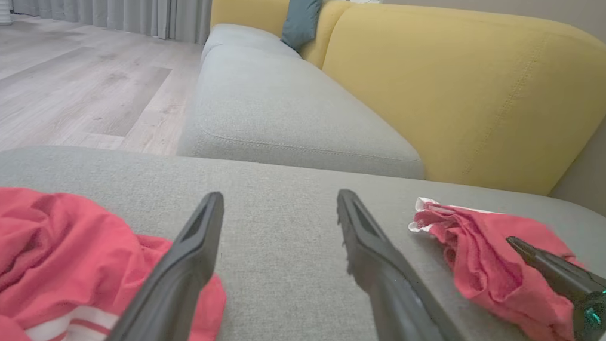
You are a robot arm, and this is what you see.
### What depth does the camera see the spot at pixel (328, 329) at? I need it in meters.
Estimated at 0.207m.

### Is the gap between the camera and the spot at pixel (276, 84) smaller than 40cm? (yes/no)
no

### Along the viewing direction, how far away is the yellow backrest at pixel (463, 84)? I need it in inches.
The camera is 27.2in from the yellow backrest at pixel (463, 84).

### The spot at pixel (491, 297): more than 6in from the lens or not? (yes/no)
yes

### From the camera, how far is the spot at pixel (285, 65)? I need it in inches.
About 46.4in from the camera.

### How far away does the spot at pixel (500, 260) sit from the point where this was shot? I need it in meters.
Somewhere near 0.238m.

